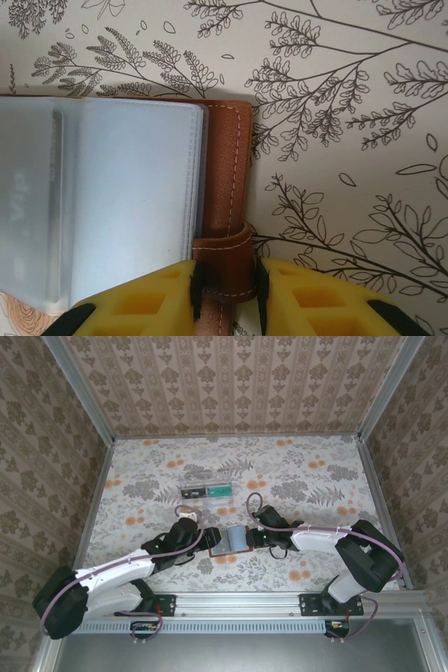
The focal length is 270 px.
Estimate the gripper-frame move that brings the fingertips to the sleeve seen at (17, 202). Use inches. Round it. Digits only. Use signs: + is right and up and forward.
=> -4, 0, 2
